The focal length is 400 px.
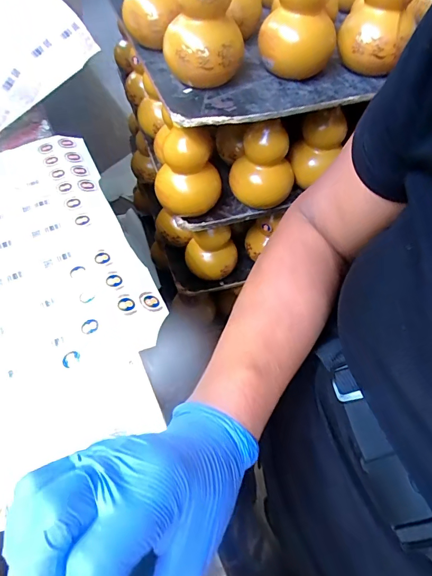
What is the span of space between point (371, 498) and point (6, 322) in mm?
347

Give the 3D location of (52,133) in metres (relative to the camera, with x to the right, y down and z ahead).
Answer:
(-0.245, -0.231, 0.581)

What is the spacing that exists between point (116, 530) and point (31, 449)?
0.679ft

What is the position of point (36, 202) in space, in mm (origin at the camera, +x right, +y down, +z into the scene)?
(-222, -107, 488)

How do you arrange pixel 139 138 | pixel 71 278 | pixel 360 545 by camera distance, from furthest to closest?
1. pixel 139 138
2. pixel 71 278
3. pixel 360 545

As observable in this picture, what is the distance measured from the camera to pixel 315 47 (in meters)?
0.519

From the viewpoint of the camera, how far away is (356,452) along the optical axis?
282 millimetres

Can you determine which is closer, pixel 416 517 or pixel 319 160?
pixel 416 517

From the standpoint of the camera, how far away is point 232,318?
0.313m

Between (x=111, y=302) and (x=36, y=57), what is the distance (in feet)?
1.288

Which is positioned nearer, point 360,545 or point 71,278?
point 360,545

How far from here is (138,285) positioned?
0.420 m

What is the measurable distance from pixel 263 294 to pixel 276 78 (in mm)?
373

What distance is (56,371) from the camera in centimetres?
36.3

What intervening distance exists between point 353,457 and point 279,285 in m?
0.131

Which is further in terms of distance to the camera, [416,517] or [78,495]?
[416,517]

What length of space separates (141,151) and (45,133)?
0.344 meters

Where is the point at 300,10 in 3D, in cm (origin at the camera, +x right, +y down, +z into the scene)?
(10.4, -34.3, 46.5)

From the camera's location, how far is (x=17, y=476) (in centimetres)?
31.8

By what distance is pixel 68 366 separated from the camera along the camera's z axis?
0.365 metres

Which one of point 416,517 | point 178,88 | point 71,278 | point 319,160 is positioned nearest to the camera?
point 416,517

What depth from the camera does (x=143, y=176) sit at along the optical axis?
3.046 ft

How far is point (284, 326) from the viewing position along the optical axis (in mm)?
293
